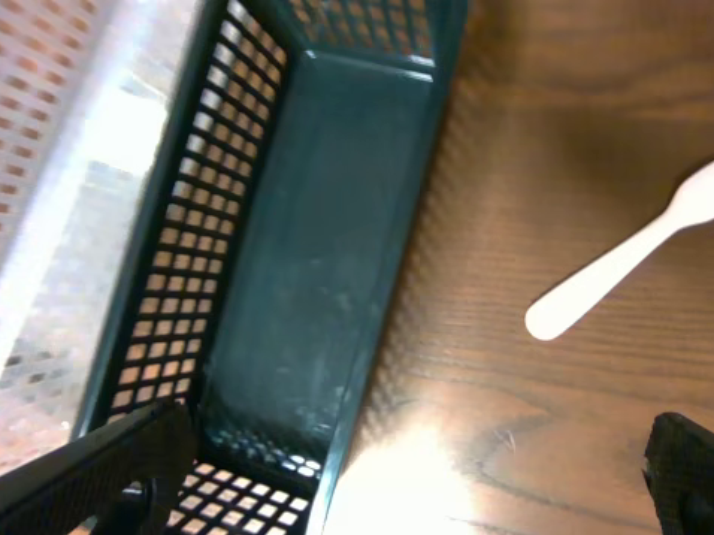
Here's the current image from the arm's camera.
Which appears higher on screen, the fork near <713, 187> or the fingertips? In the image, the fork near <713, 187> appears higher than the fingertips.
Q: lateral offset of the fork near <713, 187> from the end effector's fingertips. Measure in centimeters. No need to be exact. Maybe 17 cm right.
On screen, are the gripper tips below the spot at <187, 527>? No.
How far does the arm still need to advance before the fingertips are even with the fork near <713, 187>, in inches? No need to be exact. 8 in ahead.
